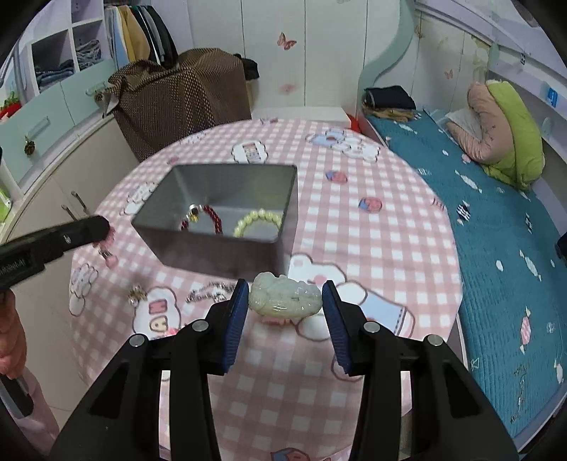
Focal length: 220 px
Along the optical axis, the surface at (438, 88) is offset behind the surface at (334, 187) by 77.9 centimetres.
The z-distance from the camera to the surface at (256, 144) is 37.4 centimetres.
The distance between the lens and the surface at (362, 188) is 27.8 centimetres.
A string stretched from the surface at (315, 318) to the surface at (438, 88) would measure 182.3 centimetres.
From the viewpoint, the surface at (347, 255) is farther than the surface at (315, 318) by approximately 3.9 centimetres.
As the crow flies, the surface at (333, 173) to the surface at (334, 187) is 3.1 centimetres.
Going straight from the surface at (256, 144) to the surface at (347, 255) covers 26.7 centimetres.
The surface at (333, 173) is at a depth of 30.2 centimetres.
